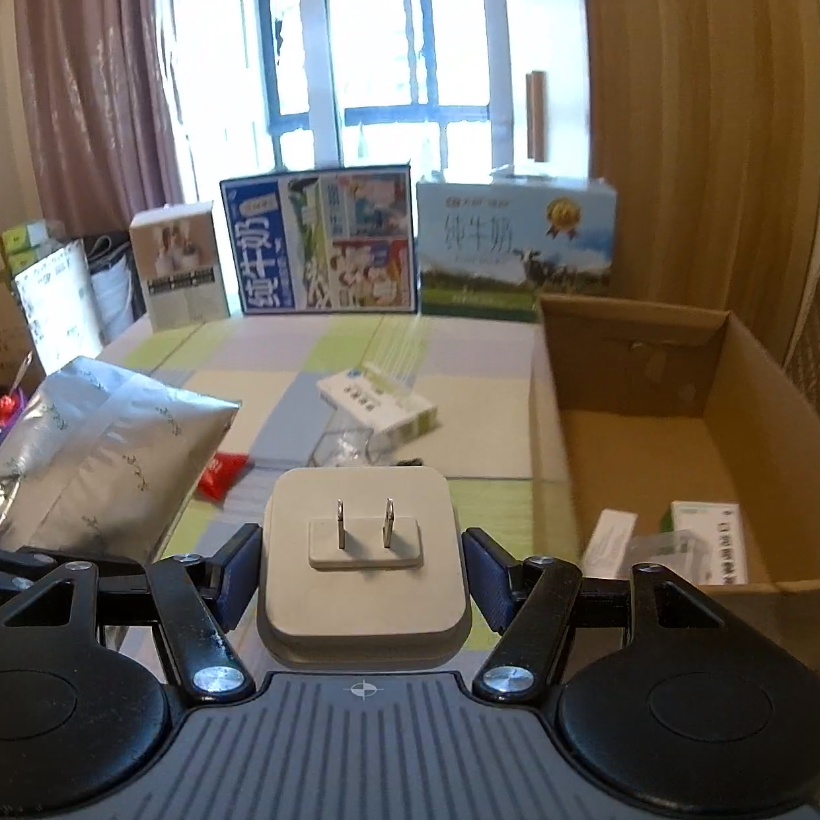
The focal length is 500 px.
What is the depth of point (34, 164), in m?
1.501
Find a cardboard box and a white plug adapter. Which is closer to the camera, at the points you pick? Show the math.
Cardboard box: pixel (655, 406), depth ≈ 46.1 cm
White plug adapter: pixel (380, 597), depth ≈ 11.3 cm
Compare the depths: 11.3 < 46.1
Closer: white plug adapter
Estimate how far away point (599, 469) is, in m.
0.417
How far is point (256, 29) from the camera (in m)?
2.351
